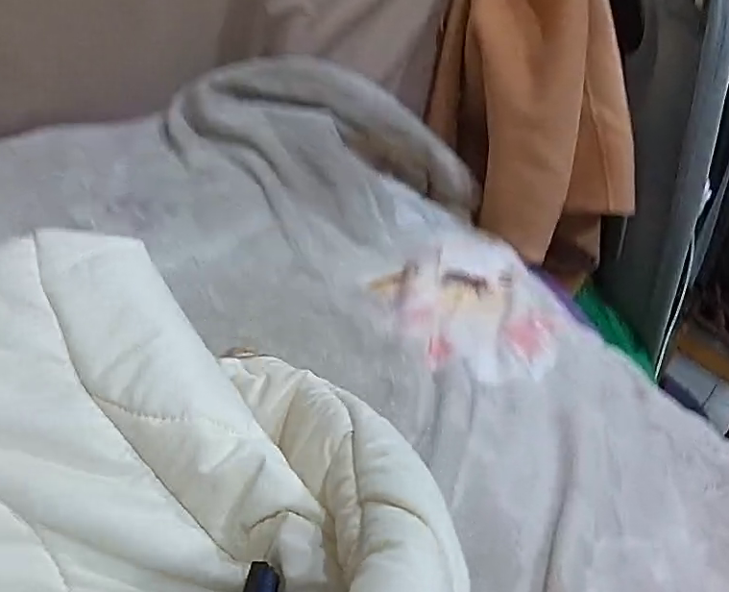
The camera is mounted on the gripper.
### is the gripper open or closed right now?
can't tell from this view

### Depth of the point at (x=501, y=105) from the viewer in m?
approximately 0.643 m

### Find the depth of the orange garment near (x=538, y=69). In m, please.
approximately 0.630 m

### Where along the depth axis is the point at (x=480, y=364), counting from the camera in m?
approximately 0.432 m

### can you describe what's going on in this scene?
a soft grey cover is spread over what looks like a bed, with a puffy cream quilted item lying on it in the front left. a tan piece of clothing hangs at the back right, with a bit of bright green and purple below it. the picture is a bit blurry and there's some tiled floor at the right edge.

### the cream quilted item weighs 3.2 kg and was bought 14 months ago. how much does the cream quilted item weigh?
it weighs 3.2 kg.

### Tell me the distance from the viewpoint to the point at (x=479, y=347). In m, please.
approximately 0.450 m

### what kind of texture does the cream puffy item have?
it's padded and quilted, with stitched seam lines running across it.

